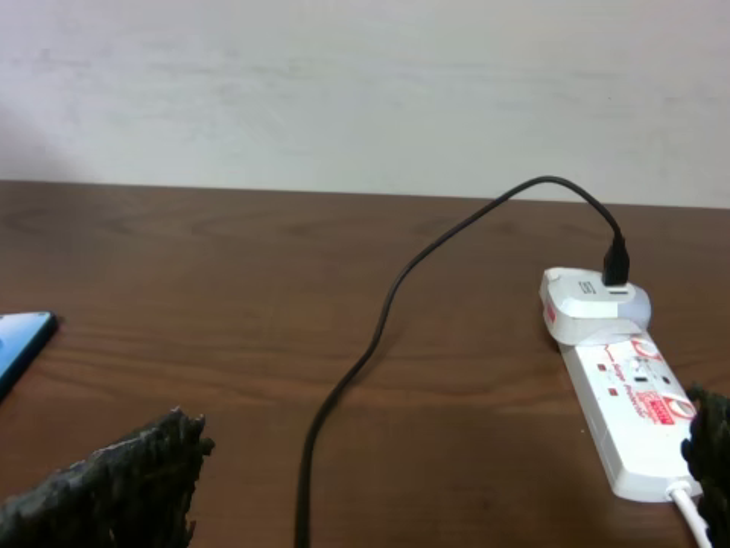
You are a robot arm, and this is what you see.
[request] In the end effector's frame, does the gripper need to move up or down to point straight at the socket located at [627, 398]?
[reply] Down.
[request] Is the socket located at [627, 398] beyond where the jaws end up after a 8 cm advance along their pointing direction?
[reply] Yes.
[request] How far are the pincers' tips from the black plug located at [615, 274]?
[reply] 28.2 cm.
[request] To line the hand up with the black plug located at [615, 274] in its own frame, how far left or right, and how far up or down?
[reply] Right 12.7 cm, then down 7.3 cm.
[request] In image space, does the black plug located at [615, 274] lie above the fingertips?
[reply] Yes.
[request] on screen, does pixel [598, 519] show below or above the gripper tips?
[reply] Below.
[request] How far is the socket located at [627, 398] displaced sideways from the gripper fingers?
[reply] Right 12.0 cm.
